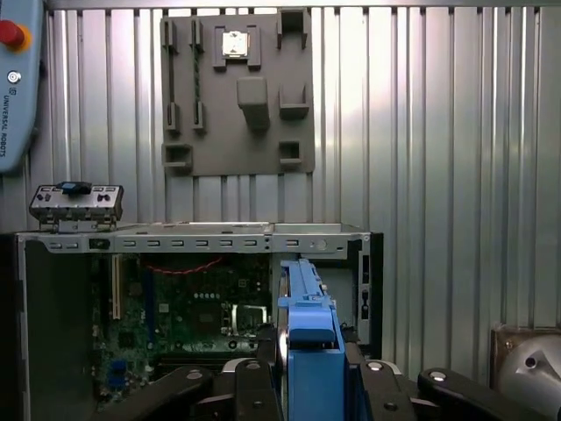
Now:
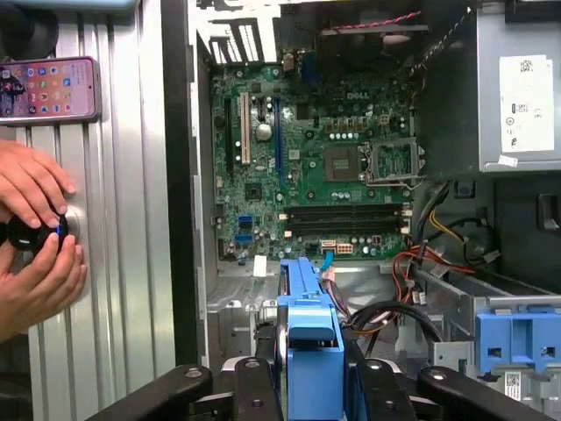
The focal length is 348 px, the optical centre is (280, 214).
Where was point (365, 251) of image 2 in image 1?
hidden
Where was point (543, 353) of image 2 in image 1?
out of view
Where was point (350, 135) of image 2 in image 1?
[212, 295]
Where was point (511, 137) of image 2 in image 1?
hidden
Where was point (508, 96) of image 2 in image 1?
hidden
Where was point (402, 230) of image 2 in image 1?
hidden
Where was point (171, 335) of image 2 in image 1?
out of view
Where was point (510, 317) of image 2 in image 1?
out of view
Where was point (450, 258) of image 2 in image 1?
hidden
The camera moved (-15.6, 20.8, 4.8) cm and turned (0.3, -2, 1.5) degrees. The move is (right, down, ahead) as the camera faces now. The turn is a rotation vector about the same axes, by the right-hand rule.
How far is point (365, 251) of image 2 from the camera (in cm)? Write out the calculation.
Same point in image 1: hidden, so can't triangulate
Depth by eye ≈ 42.2 cm
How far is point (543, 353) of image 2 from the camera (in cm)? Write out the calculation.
Same point in image 1: out of view, so can't triangulate
Depth by eye ≈ 27.9 cm
